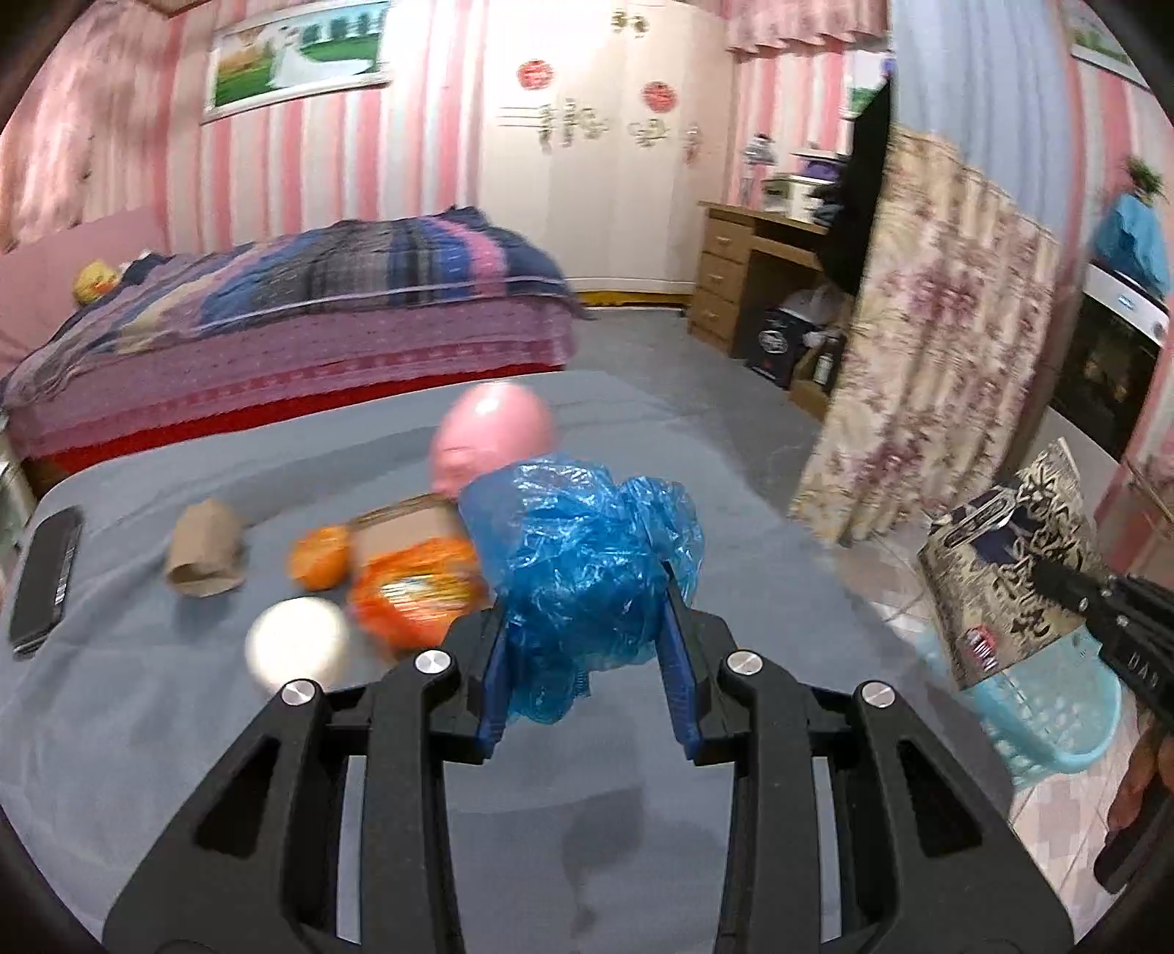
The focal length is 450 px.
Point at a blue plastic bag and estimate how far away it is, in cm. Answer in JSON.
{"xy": [572, 548], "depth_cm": 10.2}
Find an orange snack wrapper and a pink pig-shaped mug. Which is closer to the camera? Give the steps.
Orange snack wrapper: pixel (409, 594), depth ≈ 21.5 cm
Pink pig-shaped mug: pixel (499, 422), depth ≈ 28.4 cm
Compare the depths: 21.5 < 28.4
Closer: orange snack wrapper
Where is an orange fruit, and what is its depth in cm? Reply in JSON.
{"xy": [320, 558], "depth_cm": 22.5}
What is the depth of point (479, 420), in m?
0.282
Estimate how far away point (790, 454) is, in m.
1.383
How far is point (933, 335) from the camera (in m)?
0.678
